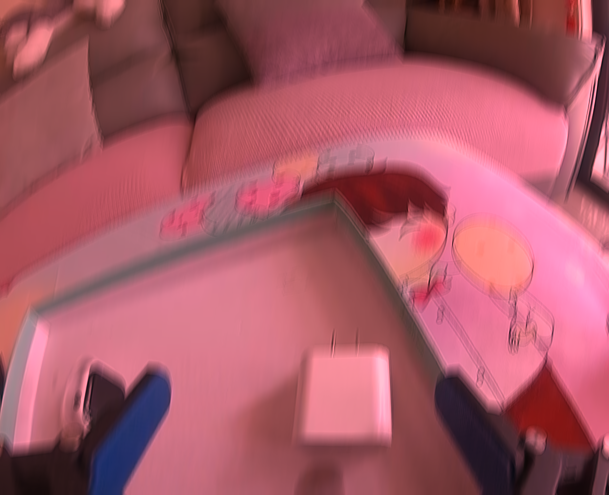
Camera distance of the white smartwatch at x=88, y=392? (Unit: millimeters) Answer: Roughly 134 millimetres
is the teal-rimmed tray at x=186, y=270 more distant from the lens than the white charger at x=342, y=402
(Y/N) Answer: Y
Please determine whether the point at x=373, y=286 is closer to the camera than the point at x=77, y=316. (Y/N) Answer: Y
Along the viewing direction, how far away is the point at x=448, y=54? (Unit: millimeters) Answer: Roughly 712 millimetres
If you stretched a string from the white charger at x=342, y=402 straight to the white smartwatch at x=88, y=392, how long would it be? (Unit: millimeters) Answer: Roughly 139 millimetres
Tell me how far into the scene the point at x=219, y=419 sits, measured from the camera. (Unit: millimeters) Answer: Roughly 148 millimetres
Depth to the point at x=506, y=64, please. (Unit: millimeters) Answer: Roughly 556 millimetres
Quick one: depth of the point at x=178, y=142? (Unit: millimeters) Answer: Roughly 631 millimetres
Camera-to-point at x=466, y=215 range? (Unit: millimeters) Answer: Roughly 222 millimetres
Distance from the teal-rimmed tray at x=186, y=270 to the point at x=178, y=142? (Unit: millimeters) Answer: Roughly 508 millimetres
